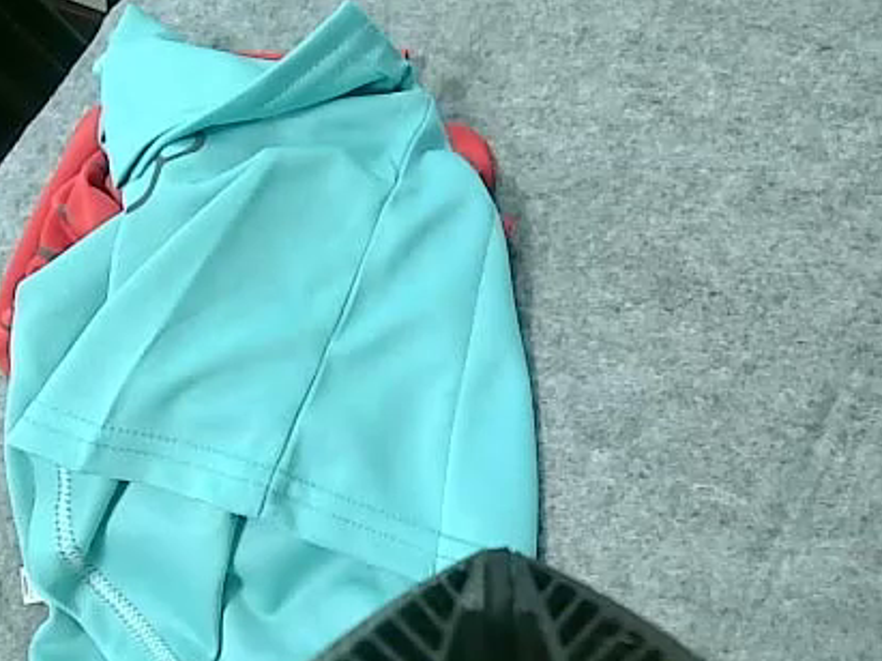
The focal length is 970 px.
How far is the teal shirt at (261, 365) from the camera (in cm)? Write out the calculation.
Physical span ≈ 17.1 cm
Edges: (6, 389), (521, 342)
Apparent span = √((521 - 6)² + (389 - 342)²) = 517 px
Distance = focal length × physical span / apparent span = 970 × 17.1 / 517 = 32.1 cm
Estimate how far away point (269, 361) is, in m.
0.322
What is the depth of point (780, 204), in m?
0.333
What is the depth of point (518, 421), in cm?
32.4
